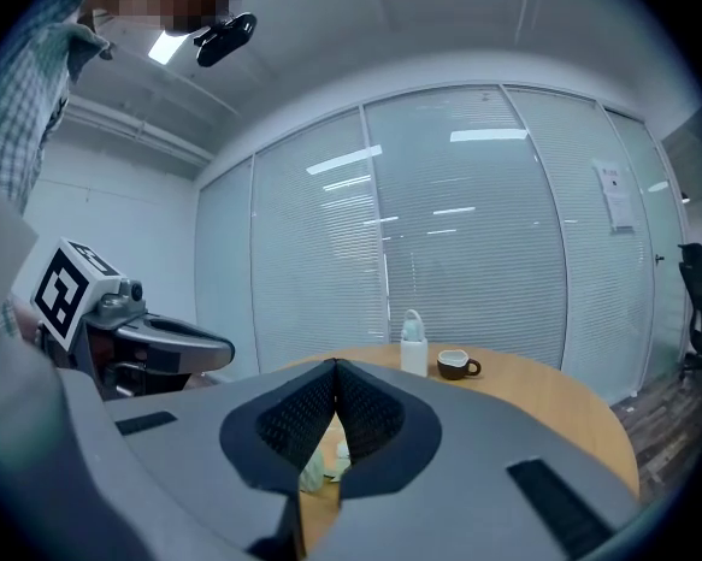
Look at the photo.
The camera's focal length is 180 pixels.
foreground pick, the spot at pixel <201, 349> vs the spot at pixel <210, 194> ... the spot at pixel <201, 349>
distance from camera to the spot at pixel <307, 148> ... 1196 mm
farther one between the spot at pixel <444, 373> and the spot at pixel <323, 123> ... the spot at pixel <323, 123>
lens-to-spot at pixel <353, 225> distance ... 1088 mm
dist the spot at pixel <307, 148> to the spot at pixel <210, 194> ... 1393 mm
